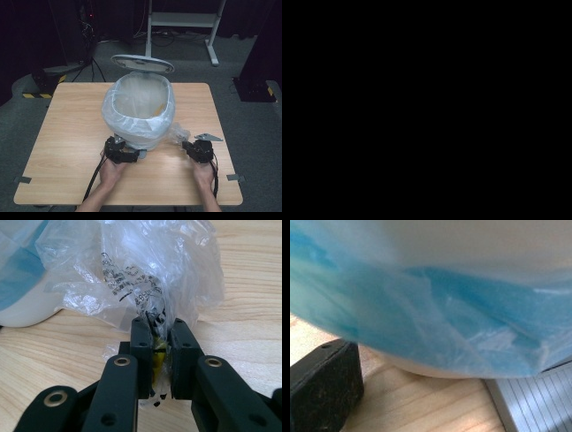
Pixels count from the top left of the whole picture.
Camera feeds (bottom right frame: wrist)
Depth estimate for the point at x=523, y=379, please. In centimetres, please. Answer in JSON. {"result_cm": 8.7}
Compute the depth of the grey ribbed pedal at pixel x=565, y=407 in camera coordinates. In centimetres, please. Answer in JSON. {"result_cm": 8.3}
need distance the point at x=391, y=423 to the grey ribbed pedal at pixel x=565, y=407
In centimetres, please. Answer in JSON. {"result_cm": 6.3}
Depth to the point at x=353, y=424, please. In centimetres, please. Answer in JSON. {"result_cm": 9.5}
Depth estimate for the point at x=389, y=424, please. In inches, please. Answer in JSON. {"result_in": 3.8}
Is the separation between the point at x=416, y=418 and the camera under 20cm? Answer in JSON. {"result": true}
